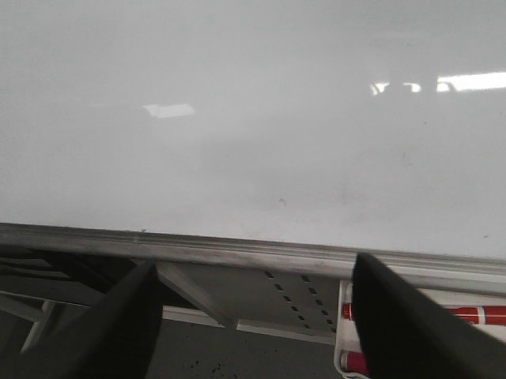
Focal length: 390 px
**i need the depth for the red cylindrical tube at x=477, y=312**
20.1 centimeters

